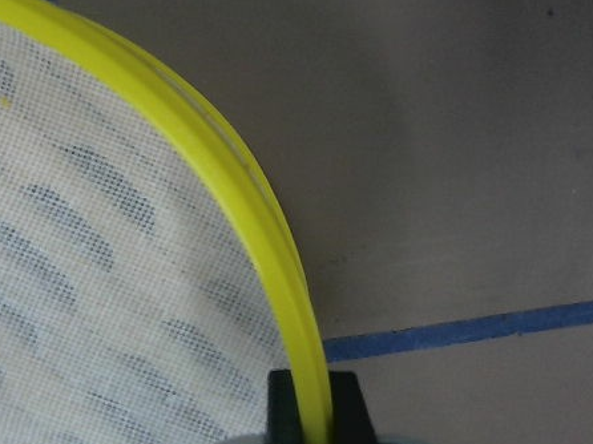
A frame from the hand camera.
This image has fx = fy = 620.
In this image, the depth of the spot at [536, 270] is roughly 0.267 m.
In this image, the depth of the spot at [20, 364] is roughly 0.169 m.
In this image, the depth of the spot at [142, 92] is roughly 0.125 m.
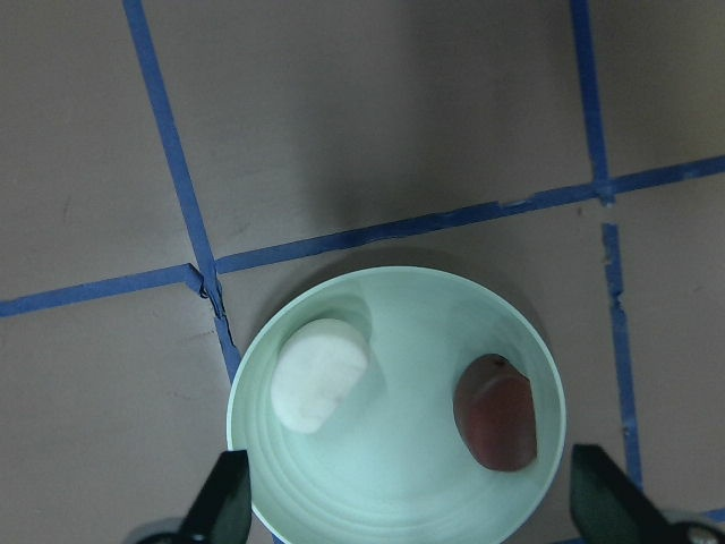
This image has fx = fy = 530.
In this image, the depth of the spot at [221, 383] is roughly 0.327 m.
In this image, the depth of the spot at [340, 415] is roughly 0.328 m.
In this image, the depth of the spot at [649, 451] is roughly 0.348 m.
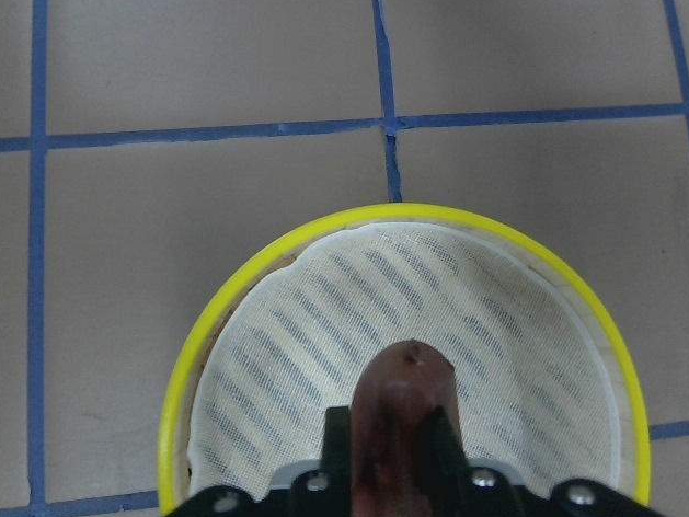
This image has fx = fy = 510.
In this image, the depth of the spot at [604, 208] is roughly 0.377 m.
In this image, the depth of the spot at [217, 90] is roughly 0.364 m.
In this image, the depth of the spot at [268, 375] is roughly 0.253 m.
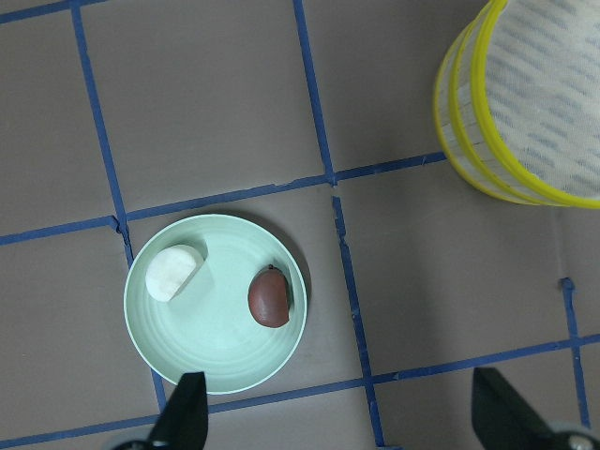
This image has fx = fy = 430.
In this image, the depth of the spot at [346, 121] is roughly 0.481 m.
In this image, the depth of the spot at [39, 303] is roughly 0.501 m.
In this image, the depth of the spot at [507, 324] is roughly 0.497 m.
